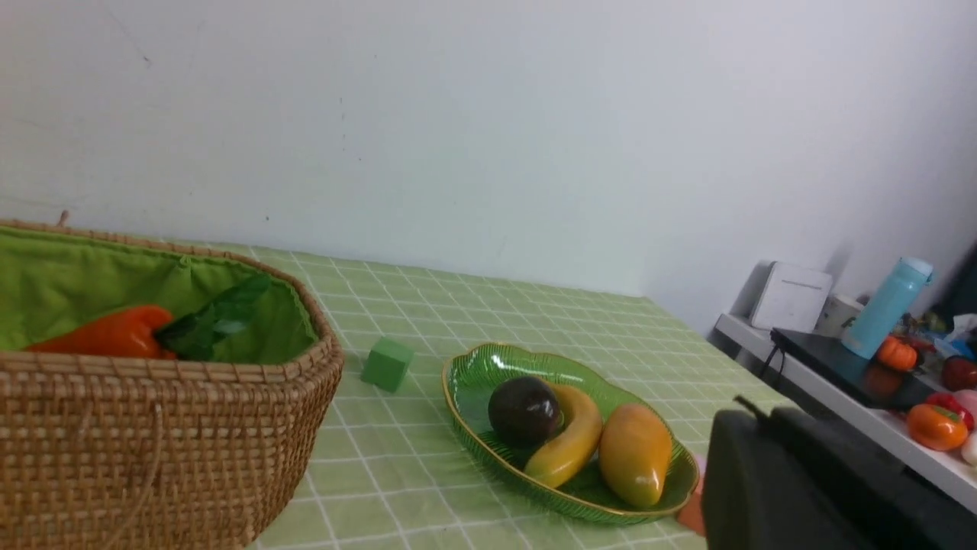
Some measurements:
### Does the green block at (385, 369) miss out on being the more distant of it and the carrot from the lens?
No

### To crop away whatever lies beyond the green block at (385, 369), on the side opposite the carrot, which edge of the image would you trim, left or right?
Right

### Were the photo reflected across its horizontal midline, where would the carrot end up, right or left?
Left

